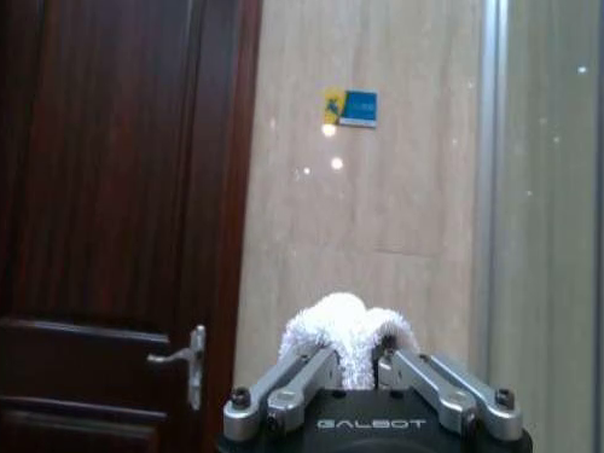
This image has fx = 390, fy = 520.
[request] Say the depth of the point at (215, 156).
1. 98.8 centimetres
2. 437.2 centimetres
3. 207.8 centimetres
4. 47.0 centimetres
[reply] 1
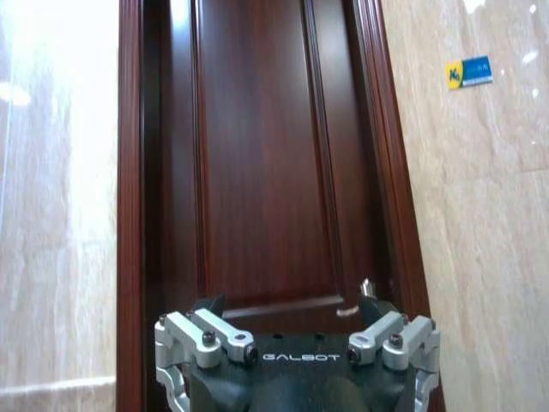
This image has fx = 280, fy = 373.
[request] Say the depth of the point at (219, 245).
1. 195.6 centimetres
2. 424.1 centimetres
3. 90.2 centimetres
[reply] 3
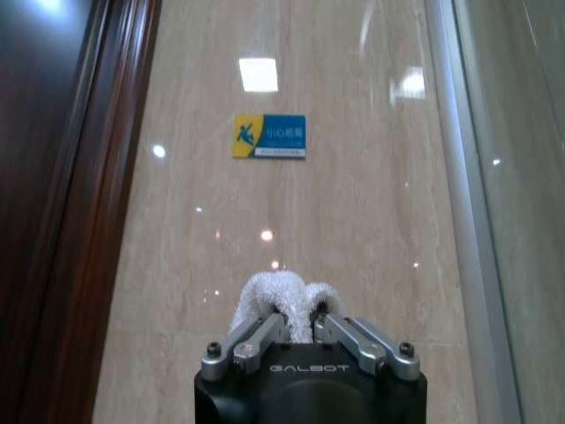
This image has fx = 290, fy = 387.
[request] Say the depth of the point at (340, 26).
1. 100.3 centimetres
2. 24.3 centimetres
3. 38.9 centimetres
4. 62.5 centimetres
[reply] 4
